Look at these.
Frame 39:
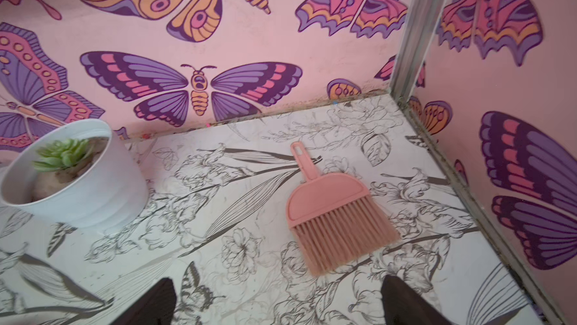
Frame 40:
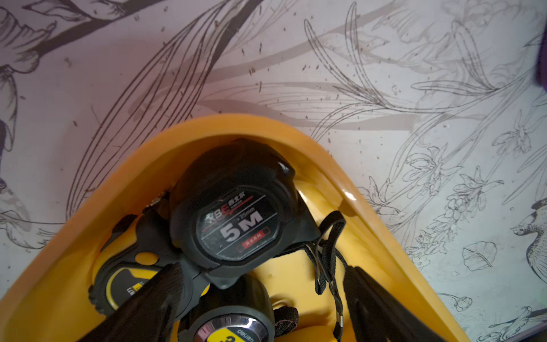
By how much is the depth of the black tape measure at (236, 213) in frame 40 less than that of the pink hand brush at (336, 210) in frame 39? 20.2 centimeters
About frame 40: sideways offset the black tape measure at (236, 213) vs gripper 1.4 centimeters left
